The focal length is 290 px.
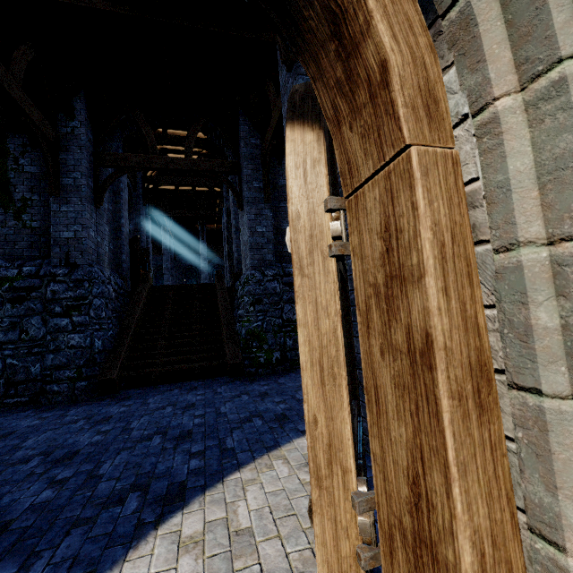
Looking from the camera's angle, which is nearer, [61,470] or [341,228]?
[341,228]

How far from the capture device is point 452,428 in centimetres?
75

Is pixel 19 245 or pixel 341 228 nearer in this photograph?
pixel 341 228

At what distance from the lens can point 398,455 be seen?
37.5 inches

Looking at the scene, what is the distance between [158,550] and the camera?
7.13 feet

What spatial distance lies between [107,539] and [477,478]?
2.94m

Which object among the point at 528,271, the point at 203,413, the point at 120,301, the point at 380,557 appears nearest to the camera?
the point at 528,271

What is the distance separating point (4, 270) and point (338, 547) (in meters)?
9.61

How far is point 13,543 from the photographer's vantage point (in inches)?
92.7

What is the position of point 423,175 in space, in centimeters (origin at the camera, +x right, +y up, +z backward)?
(39, 31, -82)

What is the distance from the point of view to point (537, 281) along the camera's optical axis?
698 millimetres

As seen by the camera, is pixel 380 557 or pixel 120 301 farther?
pixel 120 301

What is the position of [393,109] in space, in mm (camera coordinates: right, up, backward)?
(321, 530, -859)

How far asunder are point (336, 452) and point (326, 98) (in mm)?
1463

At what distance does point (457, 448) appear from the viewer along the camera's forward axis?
750mm

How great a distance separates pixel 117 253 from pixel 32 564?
36.1ft

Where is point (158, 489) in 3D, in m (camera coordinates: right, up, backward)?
(-1.32, -2.10, -2.96)

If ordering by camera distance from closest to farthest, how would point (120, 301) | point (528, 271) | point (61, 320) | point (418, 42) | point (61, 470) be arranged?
point (528, 271), point (418, 42), point (61, 470), point (61, 320), point (120, 301)

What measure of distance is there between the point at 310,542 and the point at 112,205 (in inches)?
498

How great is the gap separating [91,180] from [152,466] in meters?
8.36

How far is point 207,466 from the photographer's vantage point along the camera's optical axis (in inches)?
132

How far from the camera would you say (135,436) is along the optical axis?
4.40 metres

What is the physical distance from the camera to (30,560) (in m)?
2.17
